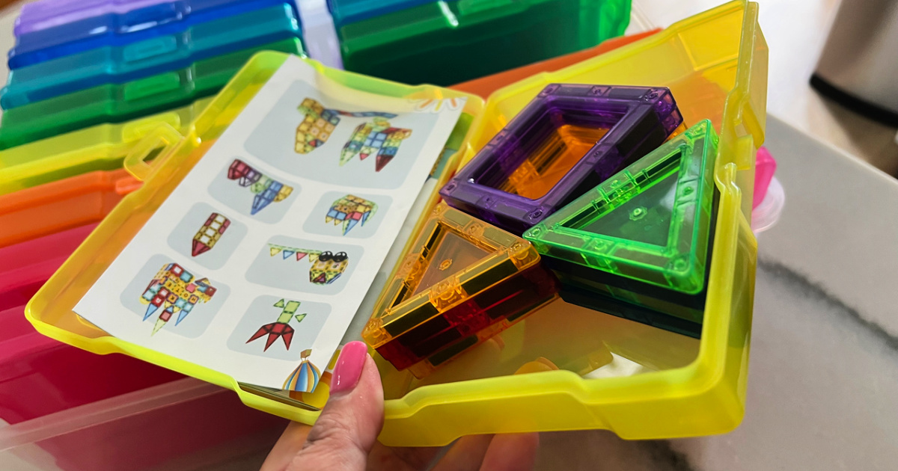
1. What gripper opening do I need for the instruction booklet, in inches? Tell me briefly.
The instruction booklet: about 3.6 inches.
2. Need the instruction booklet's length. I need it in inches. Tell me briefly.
Probably 6.5 inches.
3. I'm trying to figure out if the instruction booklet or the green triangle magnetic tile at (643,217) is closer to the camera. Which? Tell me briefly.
The green triangle magnetic tile is in front.
